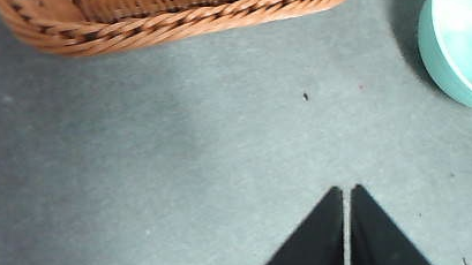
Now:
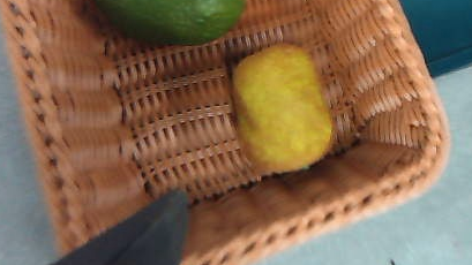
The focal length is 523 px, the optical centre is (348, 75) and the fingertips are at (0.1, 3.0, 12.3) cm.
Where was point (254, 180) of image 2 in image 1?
[180, 7]
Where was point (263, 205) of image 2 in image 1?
[190, 9]
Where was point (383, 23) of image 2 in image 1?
out of view
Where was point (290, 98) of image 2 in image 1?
out of view
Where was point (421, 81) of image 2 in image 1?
out of view
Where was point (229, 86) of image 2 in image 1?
out of view
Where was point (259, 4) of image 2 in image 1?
out of view
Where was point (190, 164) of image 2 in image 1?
out of view
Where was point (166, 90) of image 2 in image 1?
out of view
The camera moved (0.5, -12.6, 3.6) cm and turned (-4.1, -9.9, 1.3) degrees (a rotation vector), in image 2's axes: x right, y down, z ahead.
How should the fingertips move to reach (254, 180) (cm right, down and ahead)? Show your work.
Same point in image 1: (180, 7)
Lens distortion: small
Corrected for the turn = (180, 7) rotated by (4.1, 9.9, -1.3) degrees = (272, -25)
Shift in y = -25 − 180 = -205 px
Pixels from centre = -25 − 75 = -100 px
Depth = (focal length × move down − pixels from centre × move ahead) ÷ shift = (523 × (-12.6) − (-100) × 3.6) ÷ (-205) = (-6589.8 − (-360)) ÷ (-205) = -6229.8 ÷ (-205) = 30.4 cm
Right of the camera = (x − centre x) × depth ÷ focal length = (254 − 348) × 30.4 ÷ 523 = -5.5 cm
Down from the camera = (y − centre y) × depth ÷ focal length = (180 − 75) × 30.4 ÷ 523 = 6.1 cm
Offset = (right, down, depth) − fingertips = (-5.5, 6.1, 30.4) − (0.1, 3.0, 12.3) = (-5.6, 3.1, 18.1) cm
Between the fingers? no
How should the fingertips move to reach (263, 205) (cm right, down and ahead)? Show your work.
Same point in image 1: (190, 9)
Lens distortion: small
Corrected for the turn = (190, 9) rotated by (4.1, 9.9, -1.3) degrees = (282, -24)
Shift in y = -24 − 205 = -229 px
Pixels from centre = -24 − 75 = -99 px
Depth = (focal length × move down − pixels from centre × move ahead) ÷ shift = (523 × (-12.6) − (-99) × 3.6) ÷ (-229) = (-6589.8 − (-356.4)) ÷ (-229) = -6233.4 ÷ (-229) = 27.2 cm
Right of the camera = (x − centre x) × depth ÷ focal length = (263 − 348) × 27.2 ÷ 523 = -4.4 cm
Down from the camera = (y − centre y) × depth ÷ focal length = (205 − 75) × 27.2 ÷ 523 = 6.8 cm
Offset = (right, down, depth) − fingertips = (-4.4, 6.8, 27.2) − (0.1, 3.0, 12.3) = (-4.5, 3.8, 14.9) cm
Between the fingers? no
